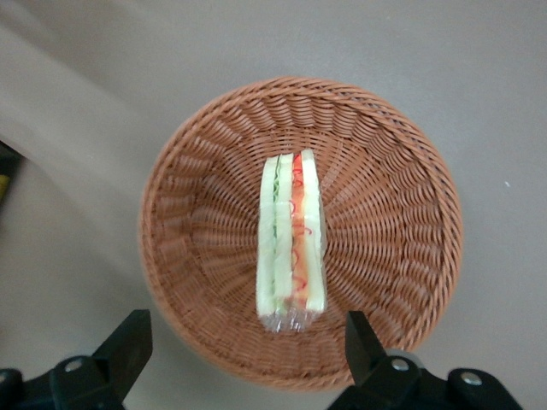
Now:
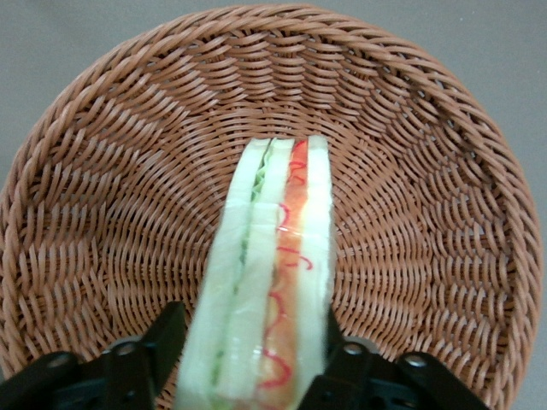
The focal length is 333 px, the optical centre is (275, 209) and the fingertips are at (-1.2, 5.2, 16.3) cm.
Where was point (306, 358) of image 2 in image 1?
[313, 277]
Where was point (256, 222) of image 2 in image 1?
[278, 214]
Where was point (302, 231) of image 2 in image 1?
[304, 214]
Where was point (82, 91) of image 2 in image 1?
[184, 135]
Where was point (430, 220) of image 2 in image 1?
[395, 185]
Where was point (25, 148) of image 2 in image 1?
[154, 170]
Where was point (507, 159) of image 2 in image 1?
[426, 145]
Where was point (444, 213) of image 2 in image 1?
[400, 180]
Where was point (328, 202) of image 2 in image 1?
[317, 193]
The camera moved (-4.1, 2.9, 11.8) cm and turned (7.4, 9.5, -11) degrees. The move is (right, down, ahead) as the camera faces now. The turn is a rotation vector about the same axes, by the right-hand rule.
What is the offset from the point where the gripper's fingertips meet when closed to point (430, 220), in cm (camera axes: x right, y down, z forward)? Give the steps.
Same point in image 1: (395, 185)
Lens distortion: small
Corrected for the turn = (395, 185) rotated by (-7.4, -9.5, 11) degrees = (334, 245)
Parallax in x = 334 - 430 = -96 px
Pixels from centre = 334 - 275 = 59 px
Depth = (focal length * move right - pixels from centre * move ahead) / parallax = (333 * (-4.1) - 59 * 11.8) / (-96) = (-1365.3 - 696.2) / (-96) = -2061.5 / (-96) = 21.5 cm
Right of the camera = (x - centre x) * depth / focal length = (430 - 275) * 21.5 / 333 = 10.0 cm
Down from the camera = (y - centre y) * depth / focal length = (220 - 209) * 21.5 / 333 = 0.7 cm
From the fingertips = (right, down, depth) - fingertips = (10.0, 0.7, 21.5) - (-1.2, 5.2, 16.3) = (11.2, -4.5, 5.2) cm
Would closing now pinch that exact spot? no
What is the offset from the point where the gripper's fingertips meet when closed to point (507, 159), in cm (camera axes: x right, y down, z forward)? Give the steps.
Same point in image 1: (426, 145)
Lens distortion: small
Corrected for the turn = (426, 145) rotated by (-7.4, -9.5, 11) degrees = (367, 214)
Parallax in x = 367 - 507 = -140 px
Pixels from centre = 367 - 275 = 92 px
Depth = (focal length * move right - pixels from centre * move ahead) / parallax = (333 * (-4.1) - 92 * 11.8) / (-140) = (-1365.3 - 1085.6) / (-140) = -2450.9 / (-140) = 17.5 cm
Right of the camera = (x - centre x) * depth / focal length = (507 - 275) * 17.5 / 333 = 12.2 cm
Down from the camera = (y - centre y) * depth / focal length = (159 - 209) * 17.5 / 333 = -2.6 cm
From the fingertips = (right, down, depth) - fingertips = (12.2, -2.6, 17.5) - (-1.2, 5.2, 16.3) = (13.4, -7.8, 1.2) cm
Would closing now pinch that exact spot? no
